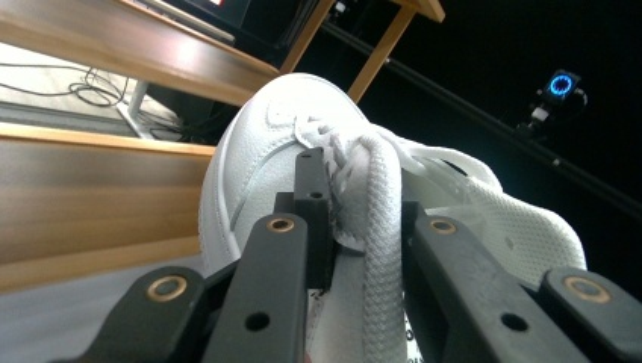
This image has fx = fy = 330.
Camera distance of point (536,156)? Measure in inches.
42.2 inches
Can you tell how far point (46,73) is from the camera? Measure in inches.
74.0 inches
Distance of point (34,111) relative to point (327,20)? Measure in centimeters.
145.1 centimeters
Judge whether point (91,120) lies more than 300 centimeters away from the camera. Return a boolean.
False
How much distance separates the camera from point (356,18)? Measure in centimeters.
146.2 centimeters
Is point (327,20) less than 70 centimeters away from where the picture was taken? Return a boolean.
False
